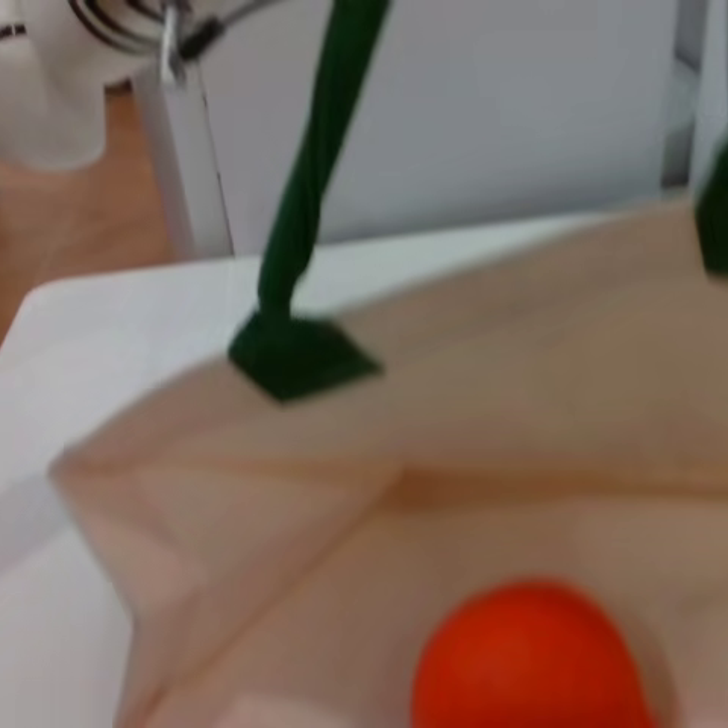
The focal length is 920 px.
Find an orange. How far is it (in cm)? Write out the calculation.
Location: (528, 663)
Opposite edges: (422, 654), (631, 654)
Size in pixels = 631 - 422 = 209 px
Actual size ~ 7.7 cm
Depth = focal length * actual size / size in pixels = 920 * 7.7 / 209 = 33.9 cm
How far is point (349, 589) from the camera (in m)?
0.436
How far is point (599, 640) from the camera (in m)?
0.326
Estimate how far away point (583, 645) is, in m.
0.321
